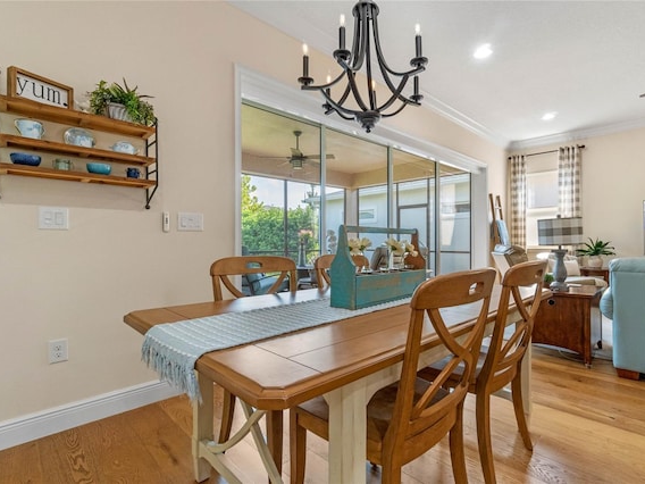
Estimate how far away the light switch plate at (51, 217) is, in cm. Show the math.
Endpoints: (38, 218), (69, 218)
Actual size ~ 16.3 cm
Apparent size = 69 - 38 = 31 px
Focal length ~ 350 px
Depth = focal length * actual size / apparent size = 350 * 16.3 / 31 = 184.0 cm
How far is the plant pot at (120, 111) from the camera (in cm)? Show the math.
Endpoints: (107, 113), (131, 118)
Actual size ~ 13.1 cm
Apparent size = sqrt((131 - 107)**2 + (118 - 113)**2) = 25 px
Depth = focal length * actual size / apparent size = 350 * 13.1 / 25 = 183.4 cm
